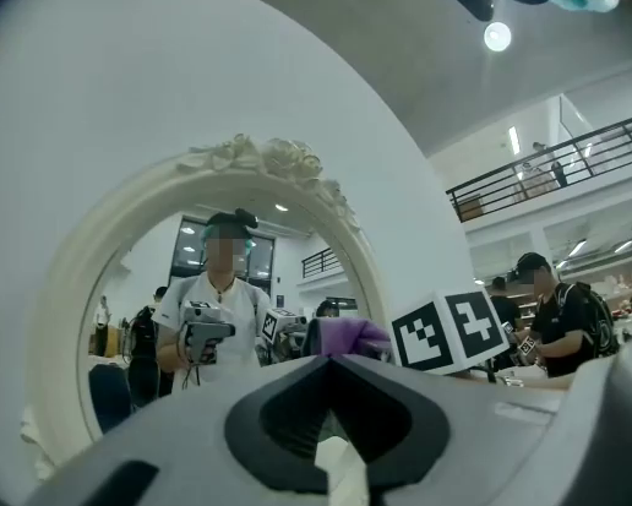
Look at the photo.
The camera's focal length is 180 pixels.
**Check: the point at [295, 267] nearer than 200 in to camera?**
No.

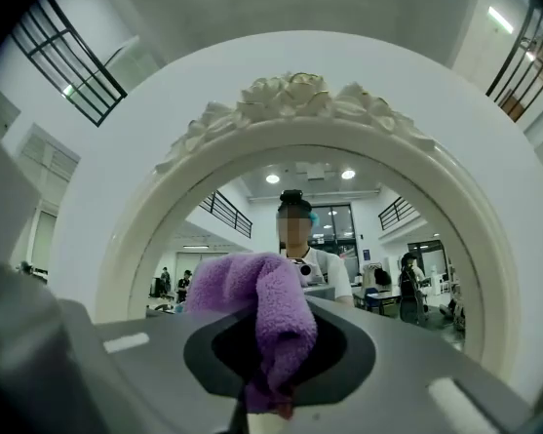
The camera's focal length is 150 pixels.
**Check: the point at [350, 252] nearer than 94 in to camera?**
No.

